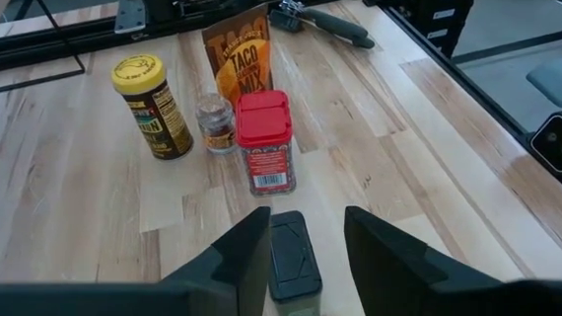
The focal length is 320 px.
viewer distance to pixel 325,292: 0.257 meters
measured distance pixel 205,148 to pixel 509,31: 2.214 meters
pixel 322,159 distance from lens: 0.349 meters
distance from camera to pixel 205,148: 0.374 meters
less depth (pixel 509,31 vs pixel 164,215): Pixel 164,215
